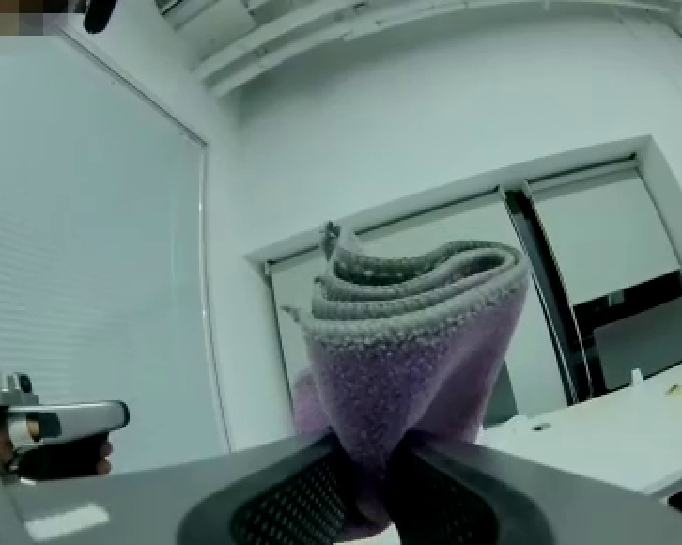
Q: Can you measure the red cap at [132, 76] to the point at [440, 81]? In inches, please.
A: I'd need a view that shows the red cap, and this one doesn't.
Q: Find the folded wad and give the pixel.
A: [401, 350]
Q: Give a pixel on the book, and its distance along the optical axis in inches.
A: I can't tell, because I don't see any book.
Q: how far apart the point at [395, 44] and the point at [592, 156]
In inches, please.
A: It comes to 53.7 inches.
Q: Depth of the point at [551, 215] from the viewer? In inches, please.
A: It's about 46.1 inches away.
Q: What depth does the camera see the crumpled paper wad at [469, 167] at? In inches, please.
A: I can't answer that: there isn't a crumpled paper wad in the photo.
